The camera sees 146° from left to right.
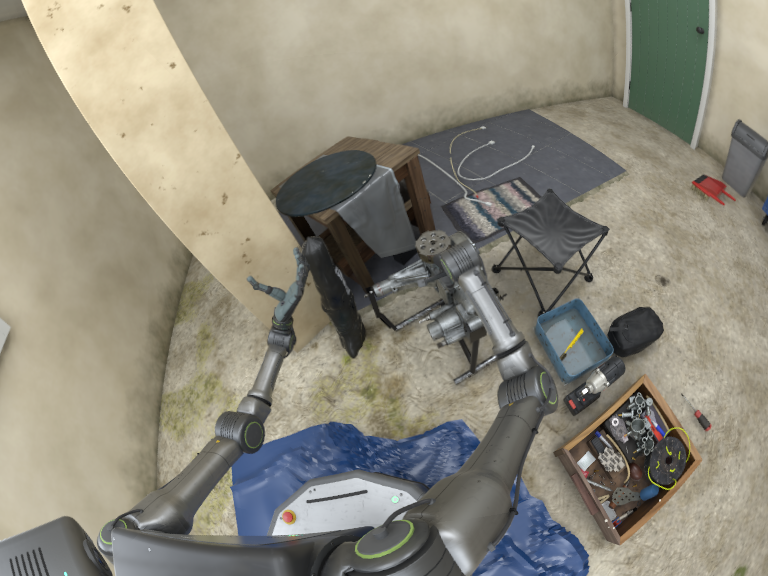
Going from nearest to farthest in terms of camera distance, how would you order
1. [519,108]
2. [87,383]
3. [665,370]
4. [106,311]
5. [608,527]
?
[608,527] → [665,370] → [87,383] → [106,311] → [519,108]

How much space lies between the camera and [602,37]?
5.141 ft

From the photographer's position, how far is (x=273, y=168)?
2.101 m

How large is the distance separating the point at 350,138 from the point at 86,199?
1.677 meters

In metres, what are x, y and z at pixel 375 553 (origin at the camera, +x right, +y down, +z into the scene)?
(-0.008, 0.250, 0.205)

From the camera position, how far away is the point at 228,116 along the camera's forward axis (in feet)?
5.549

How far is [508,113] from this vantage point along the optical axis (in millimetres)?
2149

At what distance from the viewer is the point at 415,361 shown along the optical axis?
113.1 centimetres

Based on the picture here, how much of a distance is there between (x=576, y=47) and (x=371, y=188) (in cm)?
258.3

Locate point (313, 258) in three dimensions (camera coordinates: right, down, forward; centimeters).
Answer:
(-23.9, -10.0, 99.9)

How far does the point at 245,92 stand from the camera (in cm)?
160.6

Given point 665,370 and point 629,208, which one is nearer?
point 665,370

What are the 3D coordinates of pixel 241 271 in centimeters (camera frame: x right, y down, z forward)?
(-48.2, -5.6, 94.0)

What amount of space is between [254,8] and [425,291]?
2.040 meters

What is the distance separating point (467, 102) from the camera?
2.030 m

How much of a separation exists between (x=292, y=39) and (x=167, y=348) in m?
2.181

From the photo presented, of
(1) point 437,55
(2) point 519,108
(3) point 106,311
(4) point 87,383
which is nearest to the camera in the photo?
(4) point 87,383

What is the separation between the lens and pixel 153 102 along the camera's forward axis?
503 millimetres

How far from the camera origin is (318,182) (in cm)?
114.7

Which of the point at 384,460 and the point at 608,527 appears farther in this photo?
the point at 384,460

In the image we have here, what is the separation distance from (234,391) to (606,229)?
1.738 m

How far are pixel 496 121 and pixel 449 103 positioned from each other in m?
0.426

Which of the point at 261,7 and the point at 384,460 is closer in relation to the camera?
the point at 384,460
